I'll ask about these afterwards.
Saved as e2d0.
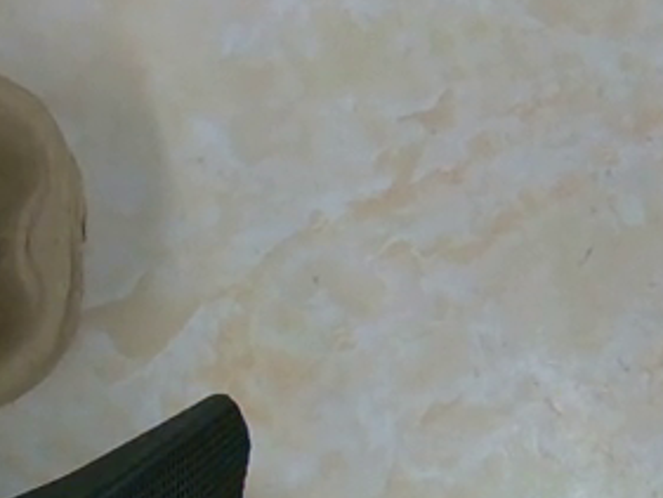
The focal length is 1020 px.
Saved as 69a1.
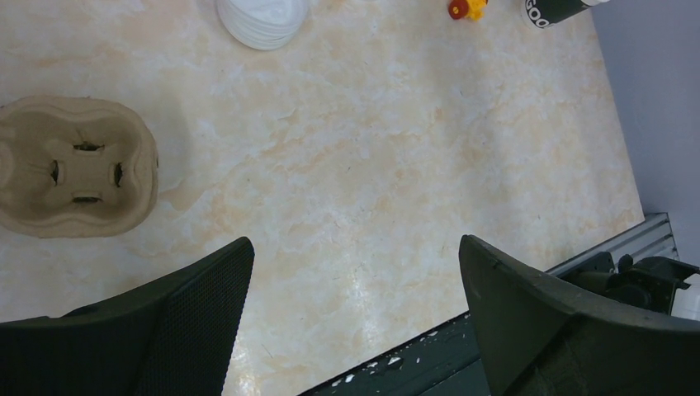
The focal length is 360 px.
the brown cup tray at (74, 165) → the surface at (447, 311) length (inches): 17.5
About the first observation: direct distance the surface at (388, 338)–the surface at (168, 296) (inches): 3.5
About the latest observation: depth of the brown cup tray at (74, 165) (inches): 11.7
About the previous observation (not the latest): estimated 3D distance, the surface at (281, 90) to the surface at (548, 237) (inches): 5.1
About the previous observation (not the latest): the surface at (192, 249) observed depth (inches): 16.6
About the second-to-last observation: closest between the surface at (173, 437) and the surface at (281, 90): surface at (173, 437)
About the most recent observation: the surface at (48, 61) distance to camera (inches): 13.0
